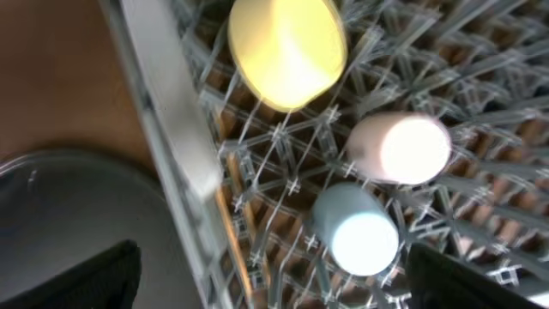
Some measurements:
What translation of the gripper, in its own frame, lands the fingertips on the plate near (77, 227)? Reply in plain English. The hand-frame displacement from the fingertips to the plate near (77, 227) is 258 mm to the left, 168 mm down and 216 mm forward.
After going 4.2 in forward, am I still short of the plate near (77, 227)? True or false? true
